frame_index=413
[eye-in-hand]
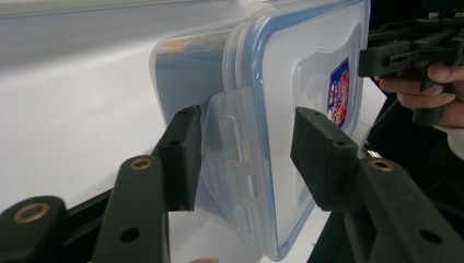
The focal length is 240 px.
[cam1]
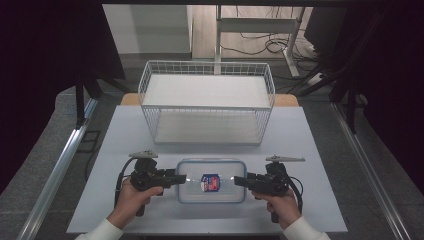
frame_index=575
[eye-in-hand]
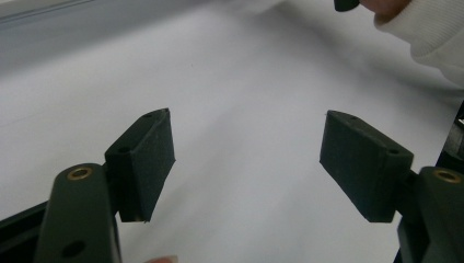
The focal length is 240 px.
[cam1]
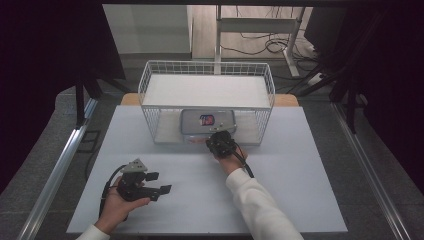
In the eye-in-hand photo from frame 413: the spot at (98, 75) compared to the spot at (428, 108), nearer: the spot at (98, 75)
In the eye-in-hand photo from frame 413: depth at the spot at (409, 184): 6.3cm
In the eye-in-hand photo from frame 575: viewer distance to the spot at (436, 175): 6.7cm
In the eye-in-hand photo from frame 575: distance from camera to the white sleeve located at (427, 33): 23.5cm
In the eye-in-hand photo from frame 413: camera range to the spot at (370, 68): 19.6cm
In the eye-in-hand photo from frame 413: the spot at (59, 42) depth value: 19.1cm
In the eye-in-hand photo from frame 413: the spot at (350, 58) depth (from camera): 21.3cm
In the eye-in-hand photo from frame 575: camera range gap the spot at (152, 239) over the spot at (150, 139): 4.7cm
